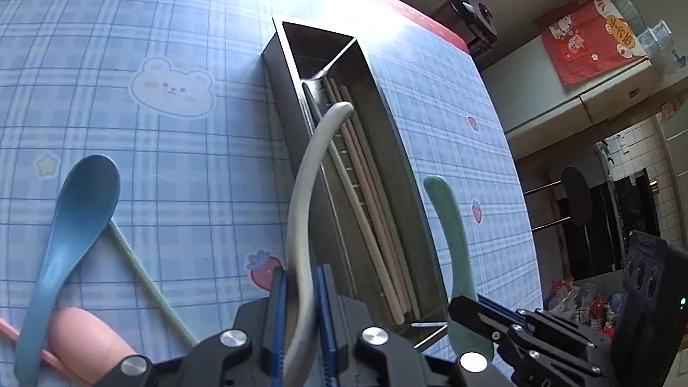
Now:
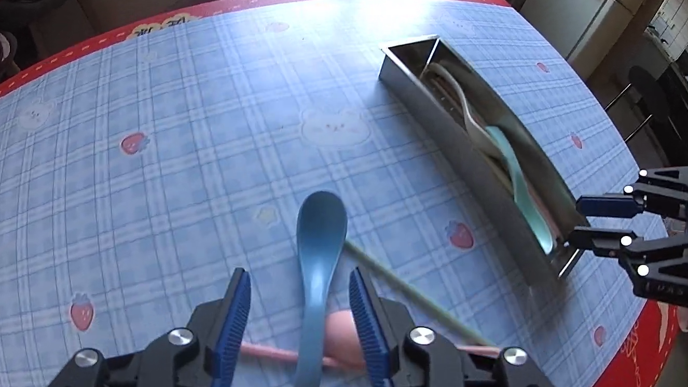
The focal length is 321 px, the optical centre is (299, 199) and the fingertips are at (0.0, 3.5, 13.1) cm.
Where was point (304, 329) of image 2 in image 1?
[29, 311]
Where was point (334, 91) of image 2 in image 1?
[199, 49]
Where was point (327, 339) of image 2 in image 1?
[52, 333]
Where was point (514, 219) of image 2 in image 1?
[347, 277]
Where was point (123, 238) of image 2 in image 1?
out of view
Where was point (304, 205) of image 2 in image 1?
[77, 165]
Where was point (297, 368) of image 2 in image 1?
[16, 352]
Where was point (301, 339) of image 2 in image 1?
[24, 321]
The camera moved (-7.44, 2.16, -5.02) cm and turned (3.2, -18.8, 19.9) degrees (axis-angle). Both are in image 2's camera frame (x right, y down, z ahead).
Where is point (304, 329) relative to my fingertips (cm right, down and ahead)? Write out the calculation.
In image 1: (29, 311)
Lens distortion: too large to triangulate
Estimated depth ≈ 19.6 cm
Right of the camera ≈ 0.3 cm
Down from the camera ≈ 8.4 cm
Offset = (right, down, depth) - fingertips = (0.3, 8.4, 19.6) - (0.0, 3.5, 13.1) = (0.3, 4.9, 6.5) cm
Between the fingers? no
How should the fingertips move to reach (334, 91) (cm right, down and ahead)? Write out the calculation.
In image 1: (199, 49)
Lens distortion: too large to triangulate
Estimated depth ≈ 31.5 cm
Right of the camera ≈ 3.6 cm
Down from the camera ≈ -11.2 cm
Offset = (right, down, depth) - fingertips = (3.6, -11.2, 31.5) - (0.0, 3.5, 13.1) = (3.6, -14.7, 18.4) cm
Between the fingers? no
